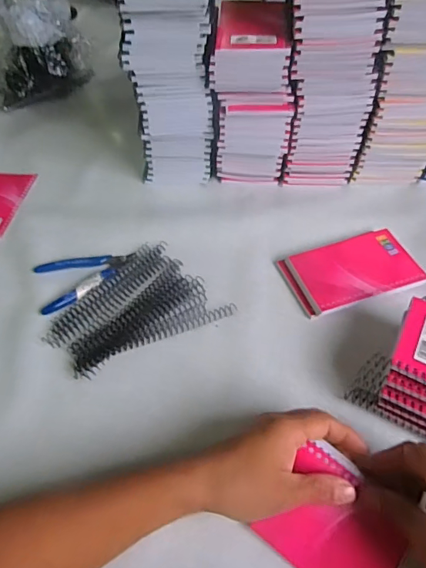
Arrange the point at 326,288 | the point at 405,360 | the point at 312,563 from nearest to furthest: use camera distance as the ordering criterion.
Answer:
1. the point at 312,563
2. the point at 405,360
3. the point at 326,288

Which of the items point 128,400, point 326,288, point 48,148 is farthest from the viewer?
point 48,148

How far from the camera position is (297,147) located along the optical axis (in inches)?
22.35

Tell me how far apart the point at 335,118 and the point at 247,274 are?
22.1 centimetres

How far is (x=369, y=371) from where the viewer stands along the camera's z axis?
40.7cm

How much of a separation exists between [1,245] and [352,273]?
43.2cm

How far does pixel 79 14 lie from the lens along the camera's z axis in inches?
37.67

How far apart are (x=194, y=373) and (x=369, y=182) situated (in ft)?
1.180

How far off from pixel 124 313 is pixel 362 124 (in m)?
0.367

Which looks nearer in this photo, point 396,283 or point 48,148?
point 396,283

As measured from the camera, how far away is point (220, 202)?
0.596 m

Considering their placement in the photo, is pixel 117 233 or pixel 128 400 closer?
pixel 128 400

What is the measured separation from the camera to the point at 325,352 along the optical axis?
46.3 cm

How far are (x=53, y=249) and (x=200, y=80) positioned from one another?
0.910ft

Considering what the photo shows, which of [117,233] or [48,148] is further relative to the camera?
[48,148]

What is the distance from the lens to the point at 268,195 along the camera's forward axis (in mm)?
601

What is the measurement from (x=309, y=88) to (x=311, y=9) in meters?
0.091

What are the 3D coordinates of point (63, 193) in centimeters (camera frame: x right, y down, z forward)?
(-21.4, -12.9, 60.6)

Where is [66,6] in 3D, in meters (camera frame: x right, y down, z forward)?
(-0.304, -0.572, 0.823)

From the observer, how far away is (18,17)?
0.692 metres

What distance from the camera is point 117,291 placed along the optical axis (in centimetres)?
50.8

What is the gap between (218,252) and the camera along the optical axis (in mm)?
539

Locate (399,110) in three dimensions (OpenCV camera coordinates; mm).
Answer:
(224, -209, 515)
